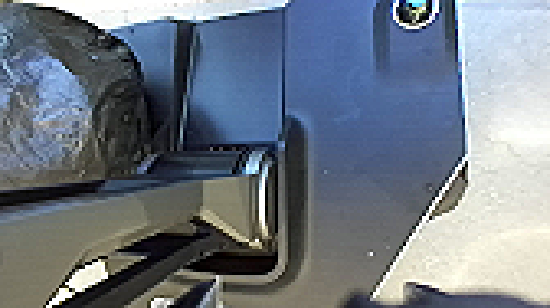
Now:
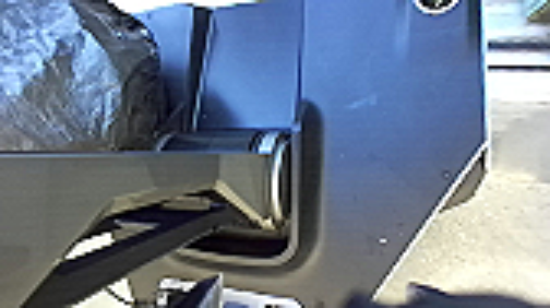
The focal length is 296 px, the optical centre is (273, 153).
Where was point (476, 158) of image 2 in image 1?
[457, 171]
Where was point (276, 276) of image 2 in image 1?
[268, 293]
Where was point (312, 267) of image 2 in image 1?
[302, 282]
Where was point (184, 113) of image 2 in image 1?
[171, 130]
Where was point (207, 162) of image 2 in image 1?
[190, 191]
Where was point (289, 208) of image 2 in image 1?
[277, 225]
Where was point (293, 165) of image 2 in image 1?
[279, 182]
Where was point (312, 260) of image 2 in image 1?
[301, 275]
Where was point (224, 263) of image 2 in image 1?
hidden
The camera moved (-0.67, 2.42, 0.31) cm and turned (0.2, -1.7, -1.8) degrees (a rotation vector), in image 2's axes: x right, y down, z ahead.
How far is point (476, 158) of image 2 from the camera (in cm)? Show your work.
In image 1: (457, 171)
Lens distortion: small
With the camera's turn undone = (457, 171) rotated by (-0.2, 1.7, 1.8) degrees = (469, 178)
Disparity in y = 178 - 158 = 20 px
Pixels from centre = 178 - 153 = 25 px
Depth = (focal length × move down - pixels from centre × move ahead) / disparity = (296 × 2.42 - 25 × 0.31) / 20 = (716.32 - 7.75) / 20 = 708.57 / 20 = 35.4 cm
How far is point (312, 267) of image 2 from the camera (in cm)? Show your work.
In image 1: (302, 282)
Lens distortion: small
With the camera's turn undone = (302, 282) rotated by (-0.2, 1.7, 1.8) degrees = (307, 285)
Disparity in y = 285 - 267 = 18 px
Pixels from centre = 285 - 153 = 132 px
Depth = (focal length × move down - pixels from centre × move ahead) / disparity = (296 × 2.42 - 132 × 0.31) / 18 = (716.32 - 40.92) / 18 = 675.4 / 18 = 37.5 cm
